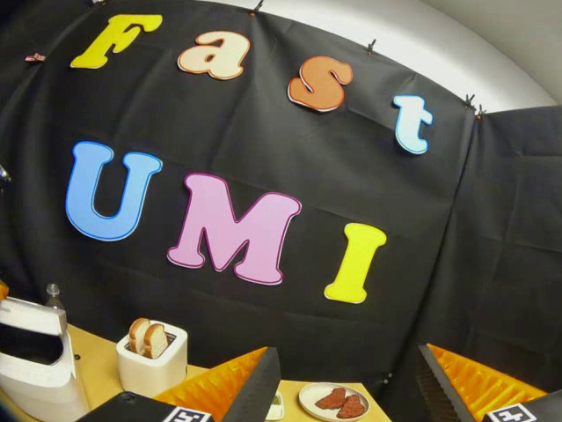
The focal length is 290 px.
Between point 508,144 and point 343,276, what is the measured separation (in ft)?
3.047

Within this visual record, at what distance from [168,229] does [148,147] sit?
29.2cm

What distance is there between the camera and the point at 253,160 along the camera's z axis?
0.866 metres

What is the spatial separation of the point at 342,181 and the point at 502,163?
2.247 feet

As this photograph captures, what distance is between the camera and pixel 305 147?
35.76 inches

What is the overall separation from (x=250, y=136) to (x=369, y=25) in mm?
951

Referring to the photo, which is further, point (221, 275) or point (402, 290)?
point (402, 290)

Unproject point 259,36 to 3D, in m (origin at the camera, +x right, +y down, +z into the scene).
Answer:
(-0.125, -0.726, 0.861)

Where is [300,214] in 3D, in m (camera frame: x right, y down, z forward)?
(0.061, 0.013, 0.897)

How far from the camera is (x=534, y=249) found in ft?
2.036

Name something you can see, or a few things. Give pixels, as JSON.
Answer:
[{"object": "cooker", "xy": [34, 363]}]

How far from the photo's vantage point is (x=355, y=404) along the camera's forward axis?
1.926 feet

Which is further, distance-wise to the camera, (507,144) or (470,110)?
(470,110)

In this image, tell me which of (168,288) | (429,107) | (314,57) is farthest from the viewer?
(429,107)

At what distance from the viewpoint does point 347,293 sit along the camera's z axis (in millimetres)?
922

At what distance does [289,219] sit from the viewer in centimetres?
88.7

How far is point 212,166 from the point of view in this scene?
0.843m

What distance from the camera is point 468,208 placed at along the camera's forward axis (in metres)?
0.955
